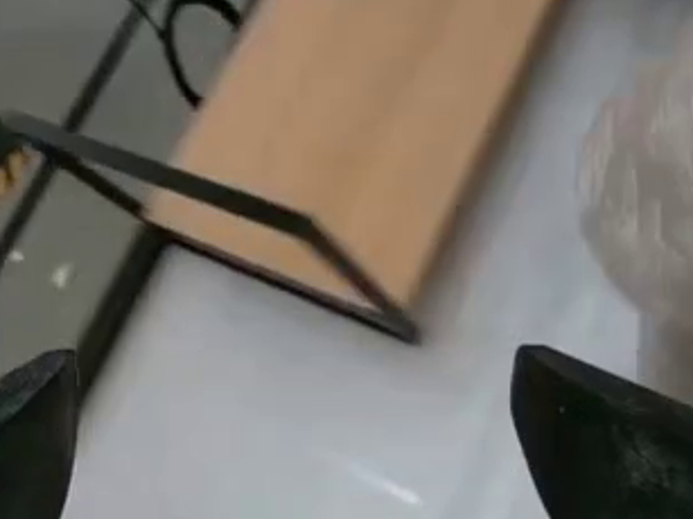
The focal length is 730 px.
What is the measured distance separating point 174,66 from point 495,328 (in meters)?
1.14

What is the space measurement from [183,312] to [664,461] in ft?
1.47

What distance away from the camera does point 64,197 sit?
175.1 cm

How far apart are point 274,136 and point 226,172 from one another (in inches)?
1.53

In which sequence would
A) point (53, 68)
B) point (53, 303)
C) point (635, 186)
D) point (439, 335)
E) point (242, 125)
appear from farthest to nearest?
point (53, 68) > point (53, 303) > point (242, 125) > point (439, 335) > point (635, 186)

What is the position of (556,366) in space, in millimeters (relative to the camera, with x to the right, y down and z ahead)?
(28, 15, 104)

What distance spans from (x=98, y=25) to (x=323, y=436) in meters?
1.81

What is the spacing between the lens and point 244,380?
1.548 feet

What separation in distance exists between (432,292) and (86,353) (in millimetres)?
245

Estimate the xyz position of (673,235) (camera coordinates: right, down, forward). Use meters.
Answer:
(0.067, -0.005, 0.161)

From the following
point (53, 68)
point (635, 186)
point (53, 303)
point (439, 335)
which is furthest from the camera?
point (53, 68)

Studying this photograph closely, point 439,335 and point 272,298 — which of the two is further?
point 272,298

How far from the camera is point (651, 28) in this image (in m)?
0.47

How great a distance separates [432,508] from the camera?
1.337 ft

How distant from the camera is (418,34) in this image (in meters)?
0.46

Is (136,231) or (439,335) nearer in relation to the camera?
(439,335)

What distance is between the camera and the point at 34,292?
66.04 inches

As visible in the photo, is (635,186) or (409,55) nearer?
(635,186)

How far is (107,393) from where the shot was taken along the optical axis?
50.2cm

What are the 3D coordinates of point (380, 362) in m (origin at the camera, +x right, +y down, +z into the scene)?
(0.019, 0.062, 0.447)

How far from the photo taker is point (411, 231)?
0.42 metres

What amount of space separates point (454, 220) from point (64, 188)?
1.52m

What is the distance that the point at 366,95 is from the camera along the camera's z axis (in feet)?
1.51
